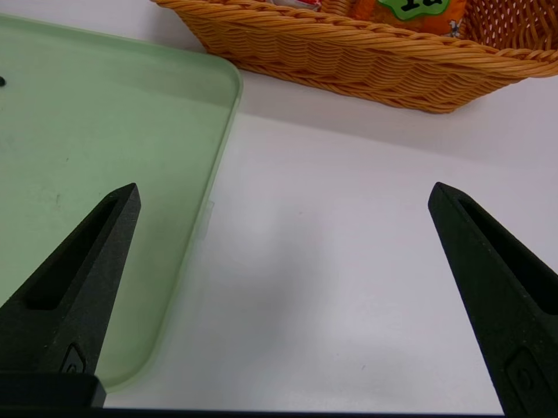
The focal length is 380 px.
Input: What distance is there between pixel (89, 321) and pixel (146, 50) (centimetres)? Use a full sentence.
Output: distance from pixel (89, 321) to pixel (146, 50) is roughly 30.7 cm
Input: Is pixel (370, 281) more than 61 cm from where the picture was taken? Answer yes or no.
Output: No
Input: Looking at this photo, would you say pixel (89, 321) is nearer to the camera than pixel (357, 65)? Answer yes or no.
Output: Yes
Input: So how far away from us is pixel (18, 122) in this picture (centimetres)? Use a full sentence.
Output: The camera is separated from pixel (18, 122) by 28.6 cm.
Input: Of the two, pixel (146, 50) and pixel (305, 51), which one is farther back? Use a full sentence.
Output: Comparing pixel (305, 51) and pixel (146, 50), the more distant object is pixel (146, 50).
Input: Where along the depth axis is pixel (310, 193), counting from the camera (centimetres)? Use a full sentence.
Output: Looking through the camera, pixel (310, 193) is about 28.6 cm away.
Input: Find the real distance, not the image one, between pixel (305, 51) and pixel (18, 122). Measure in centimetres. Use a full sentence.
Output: The straight-line distance between pixel (305, 51) and pixel (18, 122) is 23.3 cm.
